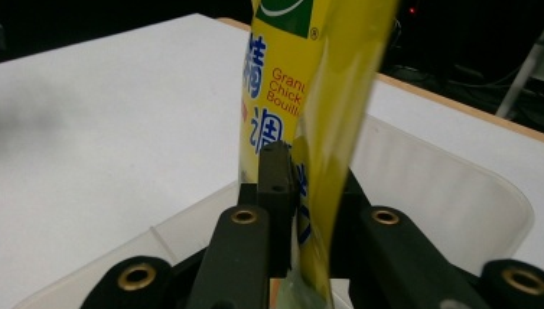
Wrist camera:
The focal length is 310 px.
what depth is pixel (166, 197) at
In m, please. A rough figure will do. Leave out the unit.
0.27

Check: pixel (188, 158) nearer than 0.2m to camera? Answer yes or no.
No.

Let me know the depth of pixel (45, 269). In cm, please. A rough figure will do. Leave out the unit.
22

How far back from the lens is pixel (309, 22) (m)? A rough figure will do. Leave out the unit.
0.08

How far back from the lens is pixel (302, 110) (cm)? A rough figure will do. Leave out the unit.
9

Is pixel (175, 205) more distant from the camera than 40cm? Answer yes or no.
No.

